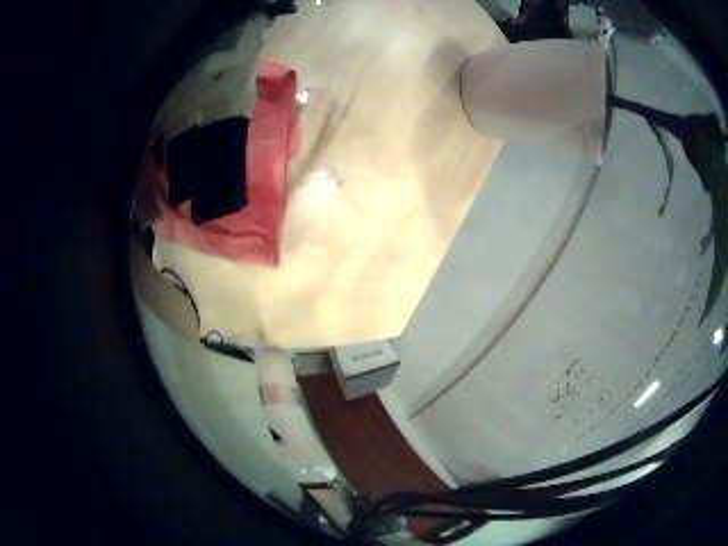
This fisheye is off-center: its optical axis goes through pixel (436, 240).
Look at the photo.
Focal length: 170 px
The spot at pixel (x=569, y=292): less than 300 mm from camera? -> no
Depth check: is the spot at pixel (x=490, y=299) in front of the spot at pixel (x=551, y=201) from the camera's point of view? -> no
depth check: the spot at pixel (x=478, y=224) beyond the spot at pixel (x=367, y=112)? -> yes
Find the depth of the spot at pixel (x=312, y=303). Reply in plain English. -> Roughly 243 mm.
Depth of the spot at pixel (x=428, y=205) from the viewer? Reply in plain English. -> About 299 mm from the camera.
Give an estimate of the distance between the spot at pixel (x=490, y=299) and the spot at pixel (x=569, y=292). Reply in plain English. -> About 353 mm.
